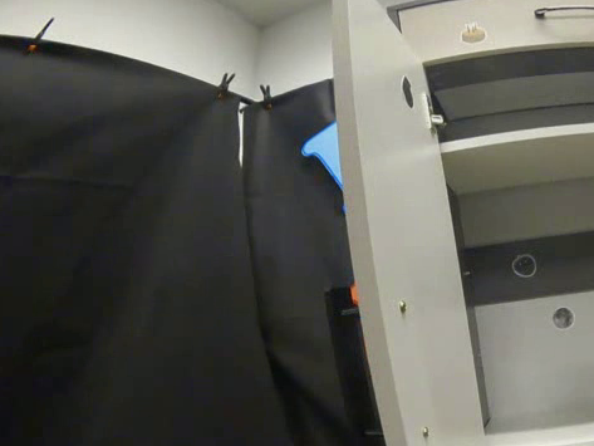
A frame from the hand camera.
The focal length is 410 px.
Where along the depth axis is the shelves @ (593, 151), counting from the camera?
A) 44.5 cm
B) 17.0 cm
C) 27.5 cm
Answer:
A
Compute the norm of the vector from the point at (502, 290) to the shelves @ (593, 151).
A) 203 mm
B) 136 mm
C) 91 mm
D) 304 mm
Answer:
D
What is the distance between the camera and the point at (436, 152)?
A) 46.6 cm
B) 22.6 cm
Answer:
A
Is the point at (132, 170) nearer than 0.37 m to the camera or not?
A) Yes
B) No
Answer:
B
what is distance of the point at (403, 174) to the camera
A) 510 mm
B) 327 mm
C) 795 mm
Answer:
B
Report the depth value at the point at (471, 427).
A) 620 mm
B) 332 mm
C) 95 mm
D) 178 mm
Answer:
B
